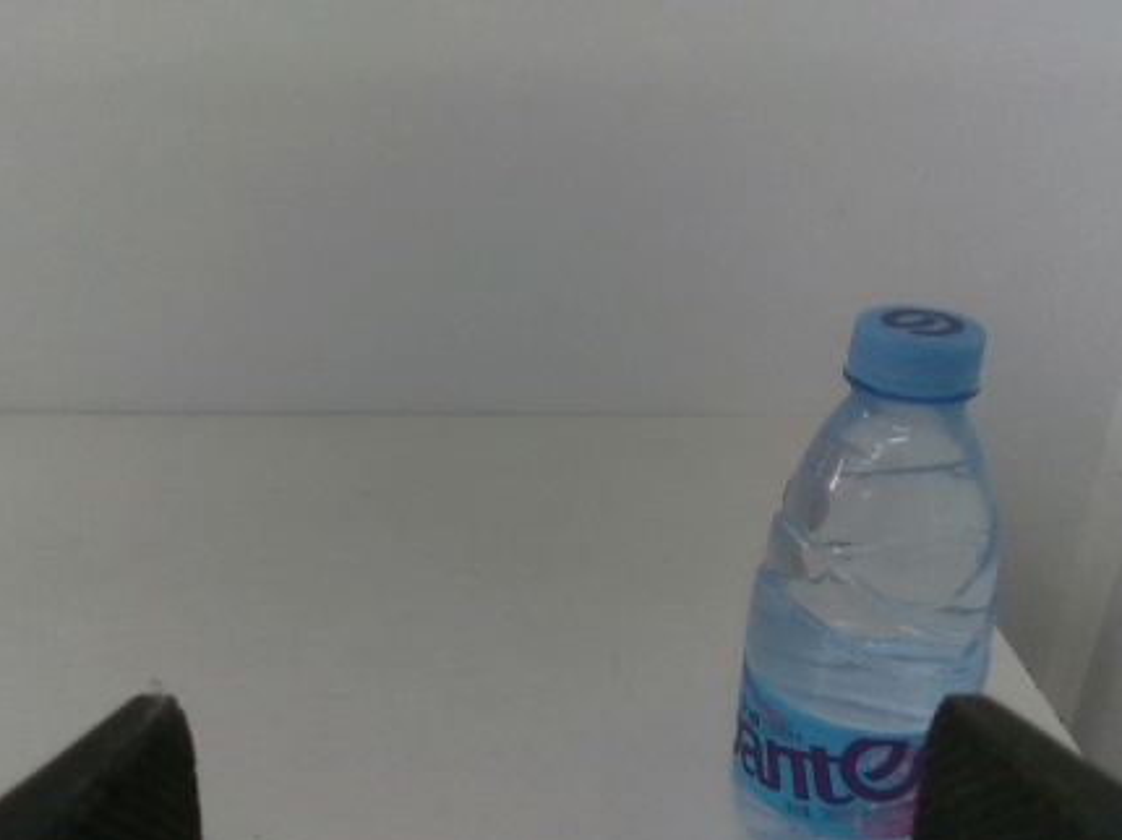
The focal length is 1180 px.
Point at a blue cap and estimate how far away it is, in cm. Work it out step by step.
Location: (917, 348)
Edge pixels: (852, 343), (978, 364)
Size in pixels = √((978 − 852)² + (364 − 343)²) = 128 px
Real size ≈ 2.9 cm
Distance from the camera = focal length × real size ÷ size in pixels = 1180 × 2.9 ÷ 128 = 26.7 cm
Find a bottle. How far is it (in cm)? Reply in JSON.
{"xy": [870, 627], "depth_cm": 29.9}
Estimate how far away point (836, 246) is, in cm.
60.0
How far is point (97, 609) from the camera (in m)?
0.47
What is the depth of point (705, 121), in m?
0.57
